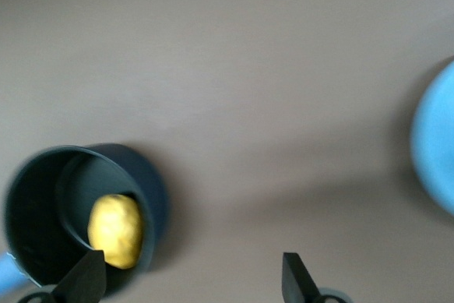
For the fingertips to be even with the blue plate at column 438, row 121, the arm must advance 16 cm.
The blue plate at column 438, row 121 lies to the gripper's right.
